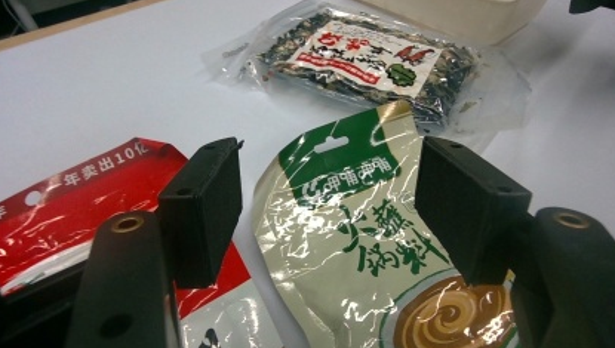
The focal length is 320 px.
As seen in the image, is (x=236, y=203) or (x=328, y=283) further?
(x=328, y=283)

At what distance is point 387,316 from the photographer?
0.148 meters

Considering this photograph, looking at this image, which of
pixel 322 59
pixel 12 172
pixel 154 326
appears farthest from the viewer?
pixel 322 59

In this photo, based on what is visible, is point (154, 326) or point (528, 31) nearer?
point (154, 326)

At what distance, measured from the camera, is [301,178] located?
194 millimetres

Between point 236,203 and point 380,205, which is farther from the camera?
point 380,205

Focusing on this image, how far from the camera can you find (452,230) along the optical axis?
9.0 centimetres

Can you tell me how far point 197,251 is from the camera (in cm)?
7.8

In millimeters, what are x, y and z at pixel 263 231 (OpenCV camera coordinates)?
(-25, 32, 179)

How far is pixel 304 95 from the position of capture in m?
0.281

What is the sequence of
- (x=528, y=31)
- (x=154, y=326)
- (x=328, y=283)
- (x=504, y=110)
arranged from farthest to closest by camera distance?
(x=528, y=31) > (x=504, y=110) > (x=328, y=283) > (x=154, y=326)

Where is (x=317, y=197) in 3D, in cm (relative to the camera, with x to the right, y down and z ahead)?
(0.6, 1.4, 19.3)

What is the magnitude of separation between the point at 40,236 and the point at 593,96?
0.428m

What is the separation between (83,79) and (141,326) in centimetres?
32.4

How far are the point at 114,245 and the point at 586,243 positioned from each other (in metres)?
0.095

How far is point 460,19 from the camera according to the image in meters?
0.330

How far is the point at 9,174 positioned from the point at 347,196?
0.228m

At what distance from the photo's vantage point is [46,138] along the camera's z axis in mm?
242

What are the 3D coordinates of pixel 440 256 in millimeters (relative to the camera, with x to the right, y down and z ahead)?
(71, 44, 170)

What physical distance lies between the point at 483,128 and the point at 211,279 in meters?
0.235

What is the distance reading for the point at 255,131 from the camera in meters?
0.251

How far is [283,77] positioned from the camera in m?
0.277

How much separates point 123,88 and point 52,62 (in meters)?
0.092
